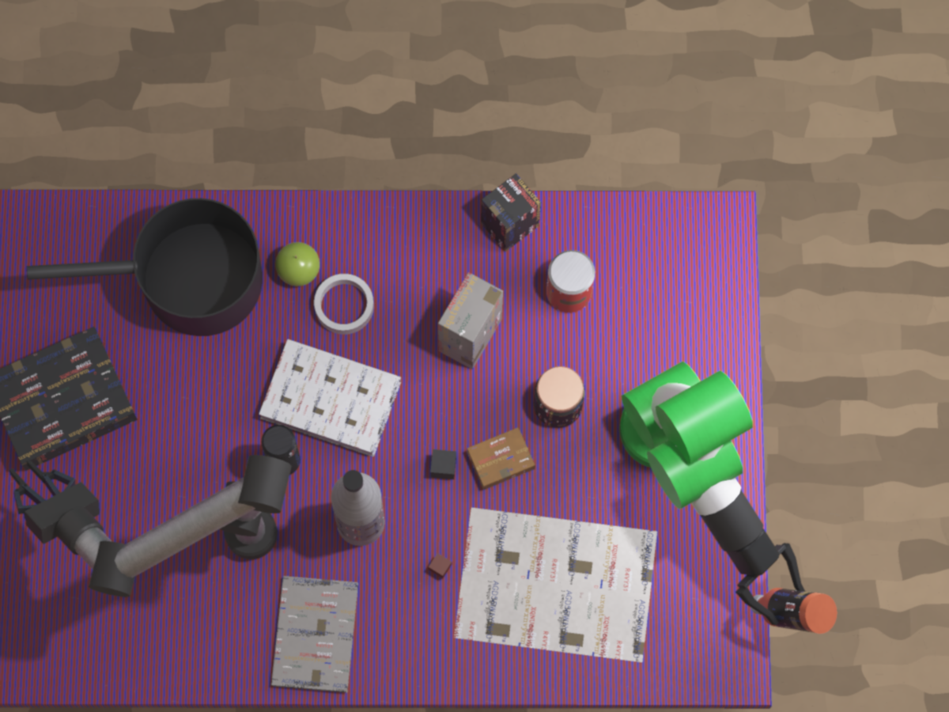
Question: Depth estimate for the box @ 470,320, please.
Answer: 393 centimeters.

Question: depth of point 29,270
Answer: 396 centimeters.

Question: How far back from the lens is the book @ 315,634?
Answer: 394 centimeters.

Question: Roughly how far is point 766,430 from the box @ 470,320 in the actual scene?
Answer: 112 centimeters.

